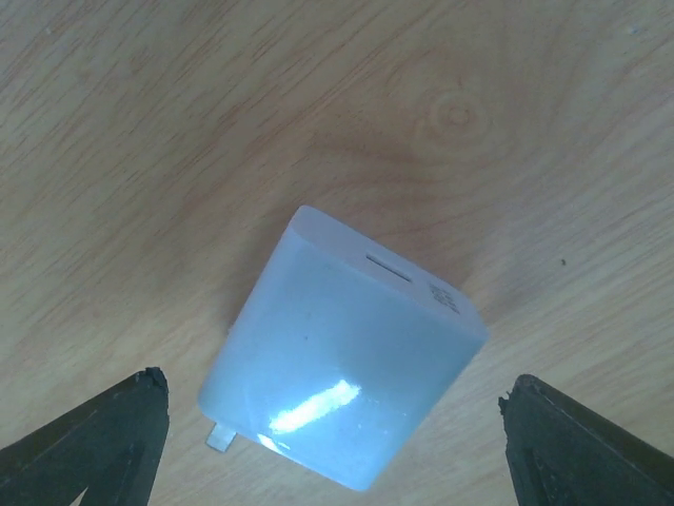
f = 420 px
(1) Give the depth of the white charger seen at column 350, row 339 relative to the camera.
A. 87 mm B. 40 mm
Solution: A
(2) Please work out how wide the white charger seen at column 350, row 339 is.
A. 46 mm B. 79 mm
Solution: A
